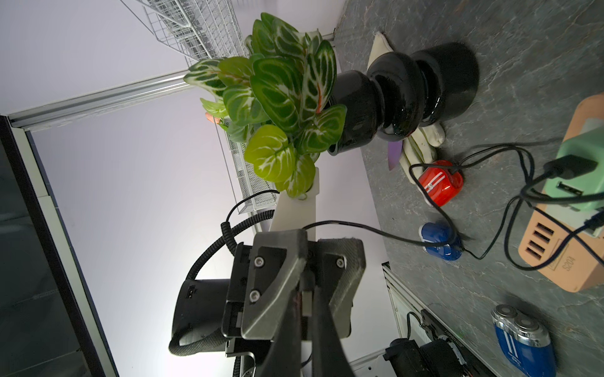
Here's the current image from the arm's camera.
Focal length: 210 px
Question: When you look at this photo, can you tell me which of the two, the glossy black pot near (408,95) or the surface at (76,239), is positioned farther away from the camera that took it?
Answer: the surface at (76,239)

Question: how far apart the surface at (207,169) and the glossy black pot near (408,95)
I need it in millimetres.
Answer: approximately 606 mm

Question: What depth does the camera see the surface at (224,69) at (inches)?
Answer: approximately 7.4 in

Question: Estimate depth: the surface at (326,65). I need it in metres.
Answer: approximately 0.162 m

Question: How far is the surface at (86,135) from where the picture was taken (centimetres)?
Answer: approximately 63.3 cm

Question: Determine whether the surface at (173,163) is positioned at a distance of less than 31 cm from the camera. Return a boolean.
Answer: false

